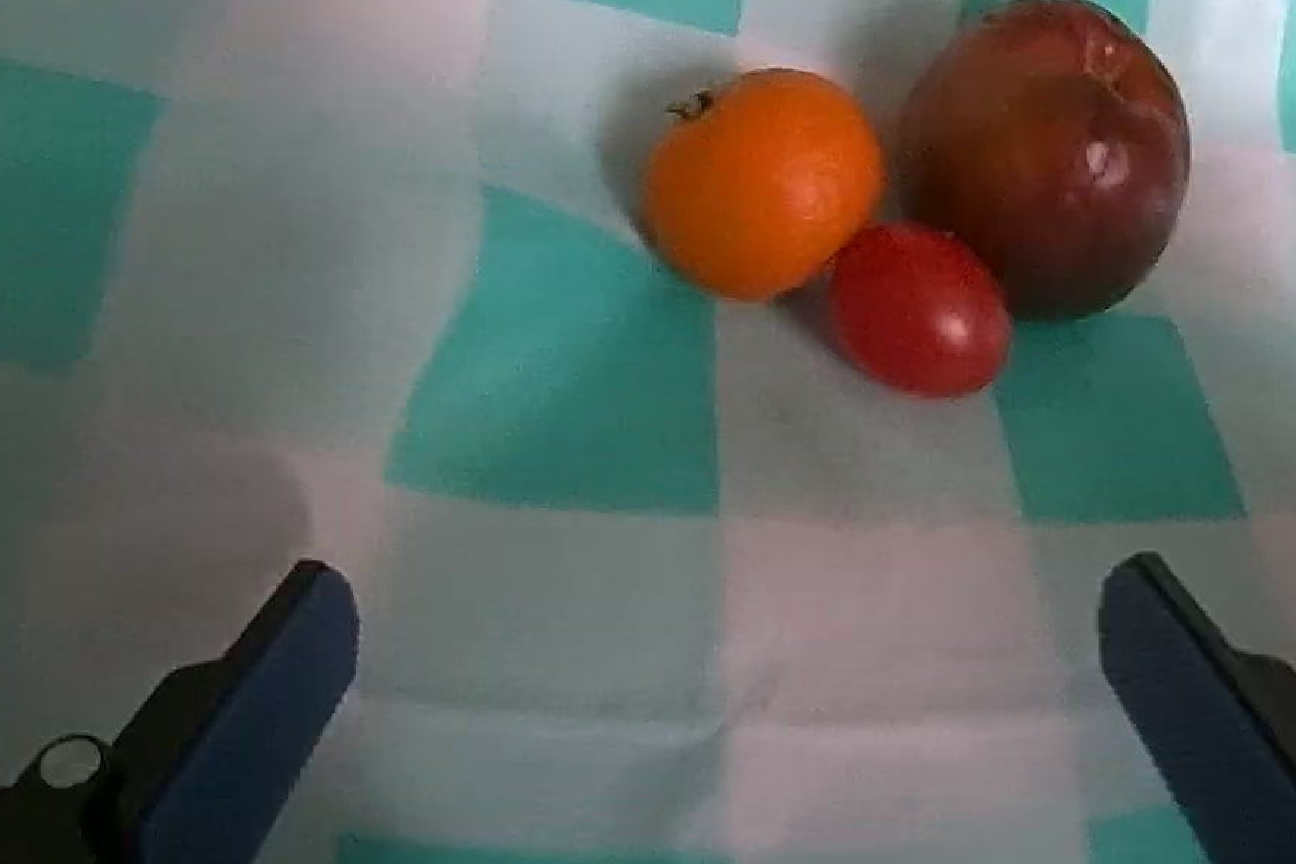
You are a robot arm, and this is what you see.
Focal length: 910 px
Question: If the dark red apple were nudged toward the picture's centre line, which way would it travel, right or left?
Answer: left

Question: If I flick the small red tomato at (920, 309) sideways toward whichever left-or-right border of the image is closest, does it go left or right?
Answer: right

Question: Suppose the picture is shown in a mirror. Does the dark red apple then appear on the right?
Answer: no

